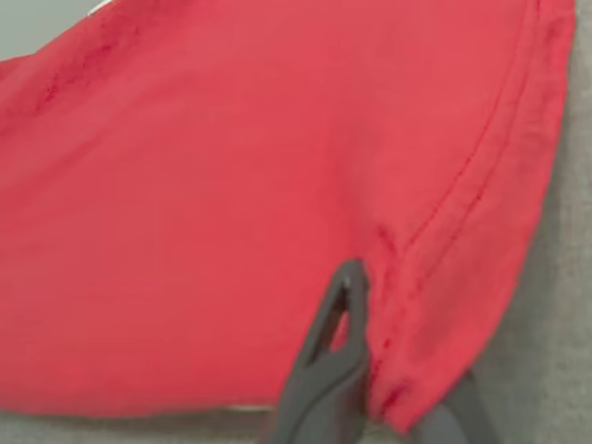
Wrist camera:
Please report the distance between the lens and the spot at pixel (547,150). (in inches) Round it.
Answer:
That's 5 inches.
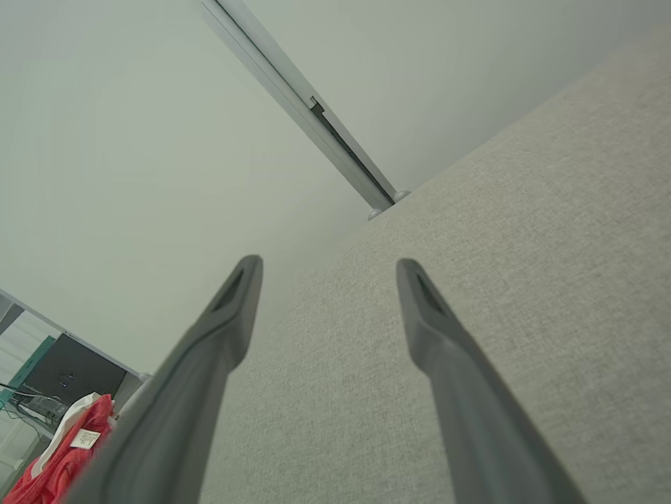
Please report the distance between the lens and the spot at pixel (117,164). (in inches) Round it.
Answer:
That's 28 inches.
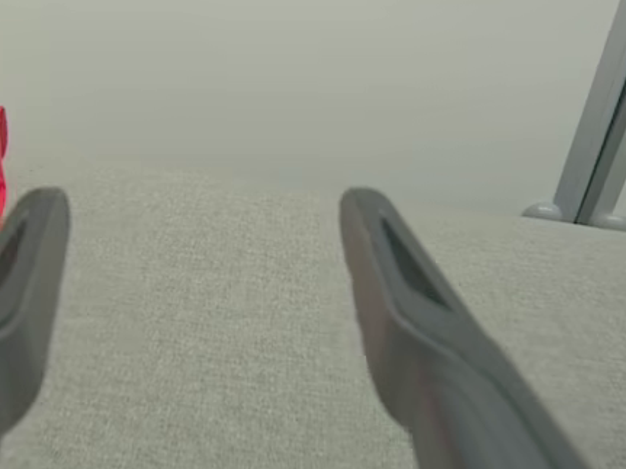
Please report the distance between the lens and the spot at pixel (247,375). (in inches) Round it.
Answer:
That's 12 inches.
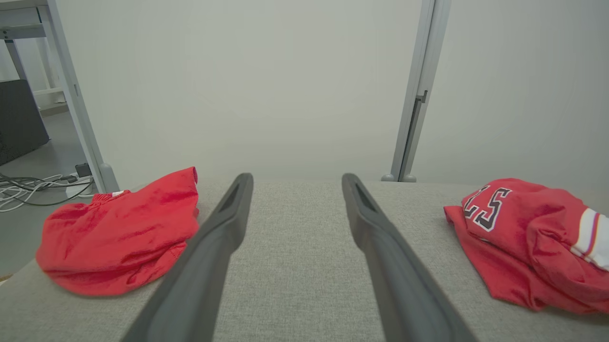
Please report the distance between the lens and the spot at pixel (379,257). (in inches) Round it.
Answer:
That's 3 inches.
